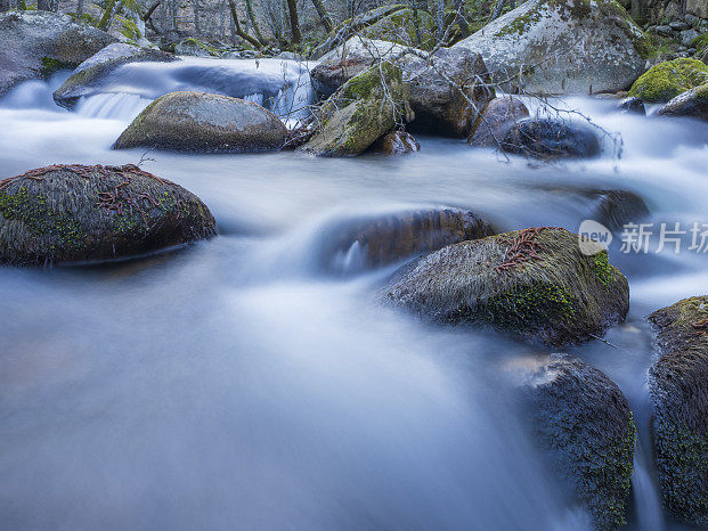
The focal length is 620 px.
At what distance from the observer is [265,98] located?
8.21 m

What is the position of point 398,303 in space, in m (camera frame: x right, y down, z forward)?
(0.22, 0.18, 2.97)

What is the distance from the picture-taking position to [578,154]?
6.01m

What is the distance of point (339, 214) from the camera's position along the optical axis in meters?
3.82

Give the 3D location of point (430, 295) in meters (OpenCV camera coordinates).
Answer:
(0.35, 0.14, 2.85)

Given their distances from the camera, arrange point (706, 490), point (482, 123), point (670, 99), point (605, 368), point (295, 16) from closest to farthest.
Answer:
1. point (706, 490)
2. point (605, 368)
3. point (482, 123)
4. point (670, 99)
5. point (295, 16)

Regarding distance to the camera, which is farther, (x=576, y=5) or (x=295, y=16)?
(x=295, y=16)

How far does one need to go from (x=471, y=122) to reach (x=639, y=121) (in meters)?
2.09

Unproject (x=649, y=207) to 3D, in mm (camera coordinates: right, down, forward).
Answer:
(2334, -455, 4773)

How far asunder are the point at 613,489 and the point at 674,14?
12.7m

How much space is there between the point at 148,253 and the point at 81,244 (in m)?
0.35

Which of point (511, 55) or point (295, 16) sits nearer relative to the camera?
point (511, 55)

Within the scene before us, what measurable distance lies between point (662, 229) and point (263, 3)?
1581 cm

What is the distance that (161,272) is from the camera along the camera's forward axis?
3277 mm

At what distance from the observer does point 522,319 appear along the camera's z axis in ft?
8.45

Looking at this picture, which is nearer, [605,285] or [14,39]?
[605,285]

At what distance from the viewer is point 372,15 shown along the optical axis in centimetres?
1122

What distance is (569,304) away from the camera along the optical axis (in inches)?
101

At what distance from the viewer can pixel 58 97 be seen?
27.1 feet

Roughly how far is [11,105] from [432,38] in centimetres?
711

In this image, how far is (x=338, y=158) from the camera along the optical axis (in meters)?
5.83

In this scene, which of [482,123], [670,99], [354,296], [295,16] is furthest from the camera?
[295,16]

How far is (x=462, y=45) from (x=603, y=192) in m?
5.28
